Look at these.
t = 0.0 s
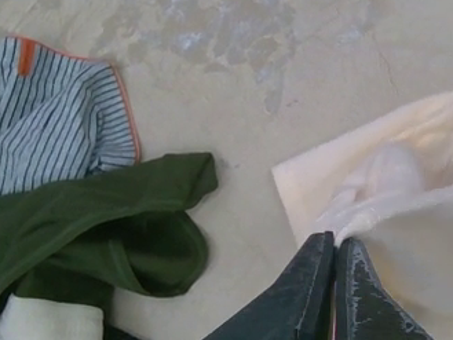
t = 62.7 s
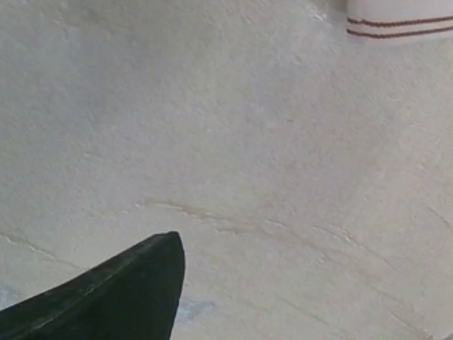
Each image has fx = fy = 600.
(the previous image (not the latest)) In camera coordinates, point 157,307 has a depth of 0.483 metres.
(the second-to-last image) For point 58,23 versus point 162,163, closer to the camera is point 162,163.
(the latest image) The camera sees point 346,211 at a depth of 0.244 metres.
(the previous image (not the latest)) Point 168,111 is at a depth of 0.502 metres.
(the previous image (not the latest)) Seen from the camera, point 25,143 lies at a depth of 0.496 metres.
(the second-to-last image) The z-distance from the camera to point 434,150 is 0.412 metres.
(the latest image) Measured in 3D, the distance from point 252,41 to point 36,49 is 0.064 metres.
